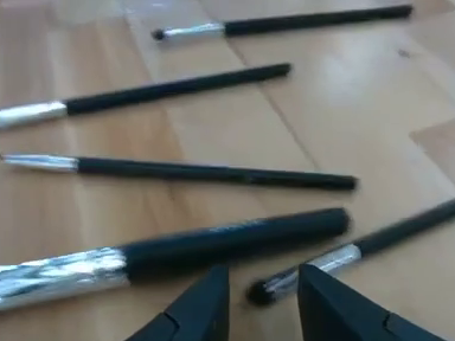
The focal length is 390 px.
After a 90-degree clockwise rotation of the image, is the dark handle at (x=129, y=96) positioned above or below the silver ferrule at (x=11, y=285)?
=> below
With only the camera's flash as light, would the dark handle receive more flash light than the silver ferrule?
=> no
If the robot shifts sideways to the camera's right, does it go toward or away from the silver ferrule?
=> away from
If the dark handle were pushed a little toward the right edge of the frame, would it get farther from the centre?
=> no
